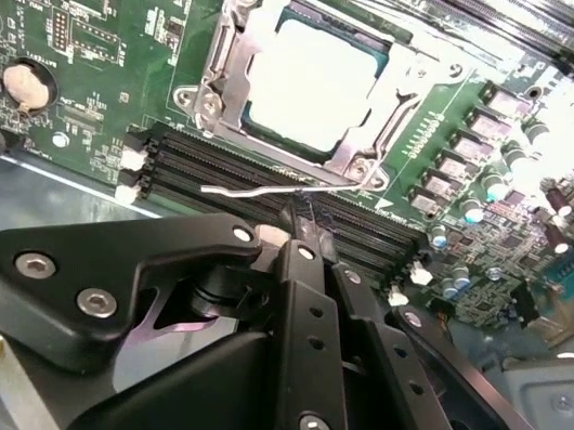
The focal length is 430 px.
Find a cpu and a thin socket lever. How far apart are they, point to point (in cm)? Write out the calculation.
Cpu: pixel (309, 82), depth ≈ 16.4 cm
Thin socket lever: pixel (250, 192), depth ≈ 20.7 cm
Offset across the image ≈ 4.3 cm
Depth offset = 20.7 − 16.4 = 4.3 cm
Straight-line distance = √(offset across the image² + depth offset²) = √(4.3² + 4.3²) = 6.1 cm
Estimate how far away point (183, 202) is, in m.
0.220
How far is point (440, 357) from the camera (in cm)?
10.6
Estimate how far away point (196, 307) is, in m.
0.108
